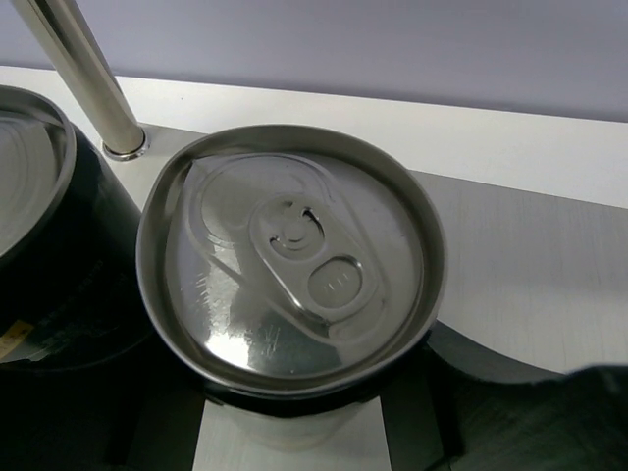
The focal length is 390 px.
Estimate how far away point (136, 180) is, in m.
0.244
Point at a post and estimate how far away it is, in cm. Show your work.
Position in the image: (83, 78)
Edges: (66, 84), (104, 60)
Size in the image = √((104 − 66)² + (84 − 60)²) = 45 px
Physical size ≈ 2.4 cm
Depth = focal length × physical size ÷ size in the image = 390 × 2.4 ÷ 45 = 20.8 cm
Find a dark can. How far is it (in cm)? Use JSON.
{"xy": [291, 260], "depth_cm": 8.7}
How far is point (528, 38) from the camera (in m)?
0.312
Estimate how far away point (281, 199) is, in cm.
9.4
